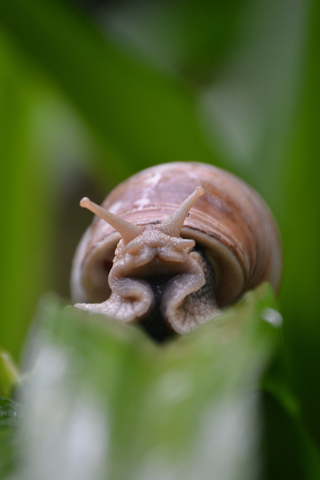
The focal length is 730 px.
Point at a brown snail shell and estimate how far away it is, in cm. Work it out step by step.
Pixel: (205, 224)
Edges: (72, 270), (275, 224)
Apparent size = √((275 - 72)² + (270 - 224)²) = 208 px
Physical size ≈ 3.6 cm
Depth = focal length × physical size / apparent size = 730 × 3.6 / 208 = 12.6 cm
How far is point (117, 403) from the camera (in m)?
0.077
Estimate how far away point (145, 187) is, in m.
0.126
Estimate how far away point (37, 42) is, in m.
0.166
